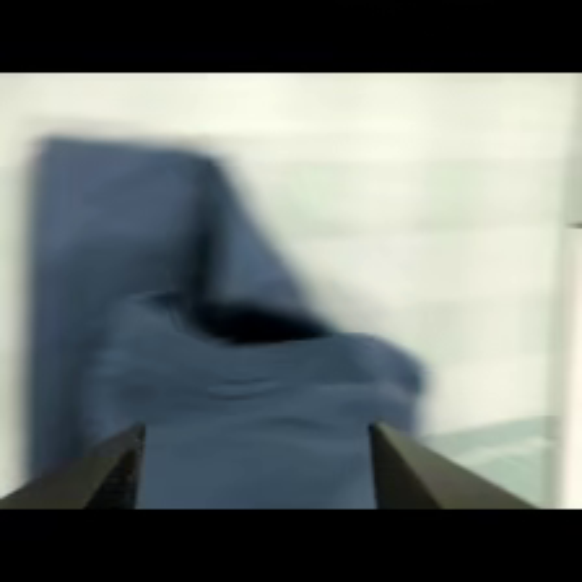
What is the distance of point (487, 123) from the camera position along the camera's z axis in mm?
386

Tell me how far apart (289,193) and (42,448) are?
0.195 m

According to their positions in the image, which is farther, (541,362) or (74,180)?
(541,362)

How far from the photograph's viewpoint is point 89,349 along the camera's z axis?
0.313 meters

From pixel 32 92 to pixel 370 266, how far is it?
211mm

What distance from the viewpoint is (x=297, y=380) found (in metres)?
0.342

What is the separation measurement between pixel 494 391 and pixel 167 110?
0.281 metres

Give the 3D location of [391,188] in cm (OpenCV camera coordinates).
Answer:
(8.6, -8.4, 36.8)

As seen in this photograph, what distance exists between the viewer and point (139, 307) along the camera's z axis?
319mm

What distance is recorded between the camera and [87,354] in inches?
12.32

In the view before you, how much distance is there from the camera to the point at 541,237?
40.9cm

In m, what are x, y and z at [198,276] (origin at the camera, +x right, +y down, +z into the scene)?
(-0.030, -0.026, 0.329)

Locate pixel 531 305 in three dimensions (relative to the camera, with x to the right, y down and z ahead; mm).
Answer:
(192, -12, 412)

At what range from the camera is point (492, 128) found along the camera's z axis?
38.8 cm

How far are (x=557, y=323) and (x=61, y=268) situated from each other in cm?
33.4

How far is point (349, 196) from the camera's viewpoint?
1.179ft

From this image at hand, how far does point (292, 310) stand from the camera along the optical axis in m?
0.349

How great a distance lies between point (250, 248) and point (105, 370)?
0.105m
